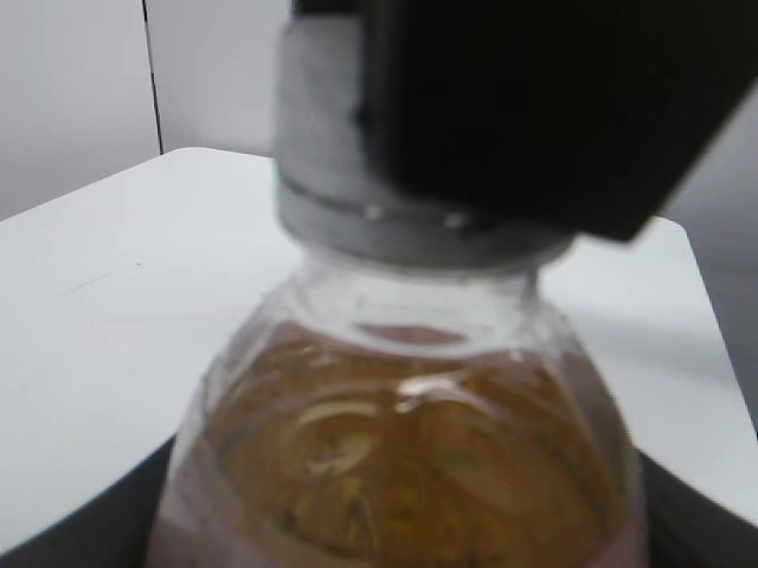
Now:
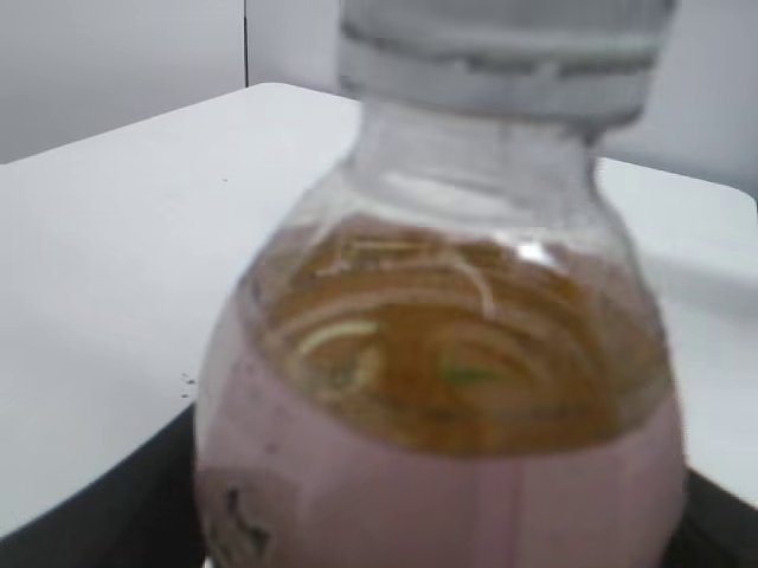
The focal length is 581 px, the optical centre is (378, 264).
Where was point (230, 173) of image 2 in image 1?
[146, 256]
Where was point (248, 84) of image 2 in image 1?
[162, 150]
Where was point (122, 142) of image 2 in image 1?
[20, 231]
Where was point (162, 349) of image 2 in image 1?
[68, 496]
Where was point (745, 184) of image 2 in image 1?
[674, 218]
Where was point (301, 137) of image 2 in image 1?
[224, 207]
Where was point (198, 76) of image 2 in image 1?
[106, 147]
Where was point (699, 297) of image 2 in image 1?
[654, 349]
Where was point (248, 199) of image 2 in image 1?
[167, 286]
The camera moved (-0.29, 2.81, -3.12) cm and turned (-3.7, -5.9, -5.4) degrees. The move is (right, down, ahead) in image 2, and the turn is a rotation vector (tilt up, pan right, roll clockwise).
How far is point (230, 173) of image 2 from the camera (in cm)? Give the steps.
Match in image 1: (146, 256)
Lens distortion: small
With the camera's turn undone = (146, 256) rotated by (3.7, 5.9, 5.4) degrees = (215, 201)
Parallax in y = 201 - 173 = 28 px
Pixels from centre = 201 - 264 = -63 px
Depth = (focal length * move down - pixels from centre * move ahead) / parallax = (581 * 2.81 - (-63) * (-3.12)) / 28 = (1632.61 - 196.56) / 28 = 1436.05 / 28 = 51.3 cm
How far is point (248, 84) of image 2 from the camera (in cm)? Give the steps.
Match in image 1: (162, 150)
Lens distortion: small
With the camera's turn undone = (162, 150) rotated by (3.7, 5.9, 5.4) degrees = (238, 98)
Parallax in y = 98 - 84 = 14 px
Pixels from centre = 98 - 264 = -166 px
Depth = (focal length * move down - pixels from centre * move ahead) / parallax = (581 * 2.81 - (-166) * (-3.12)) / 14 = (1632.61 - 517.92) / 14 = 1114.69 / 14 = 79.6 cm
